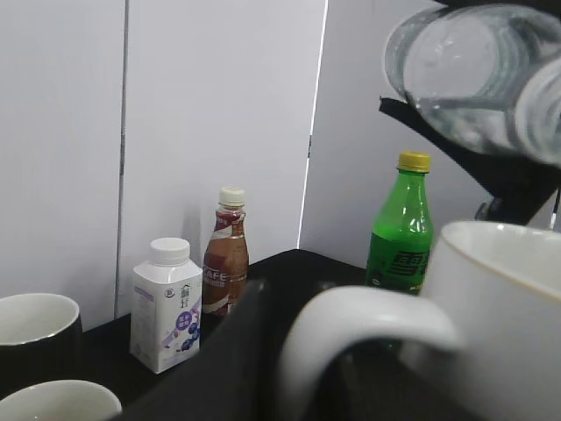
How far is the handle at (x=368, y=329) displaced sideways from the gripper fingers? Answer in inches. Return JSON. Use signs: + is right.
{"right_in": 0.5}

